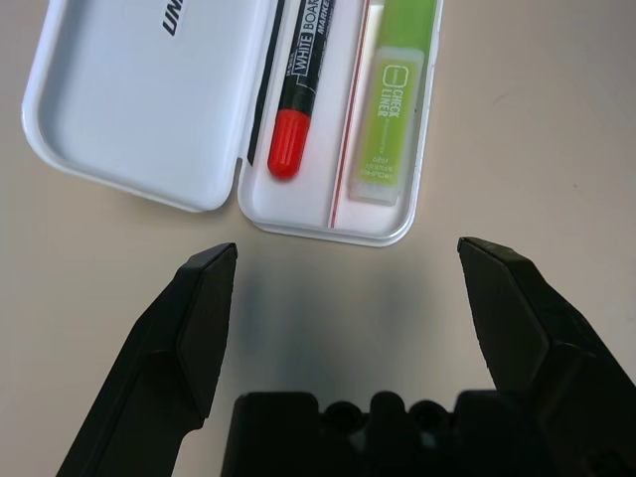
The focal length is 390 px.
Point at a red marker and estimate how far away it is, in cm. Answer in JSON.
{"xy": [294, 108], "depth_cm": 19.4}
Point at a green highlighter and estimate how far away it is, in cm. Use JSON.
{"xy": [385, 149], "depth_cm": 18.7}
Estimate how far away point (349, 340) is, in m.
0.184
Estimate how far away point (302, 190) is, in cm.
19.6
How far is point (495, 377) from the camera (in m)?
0.099
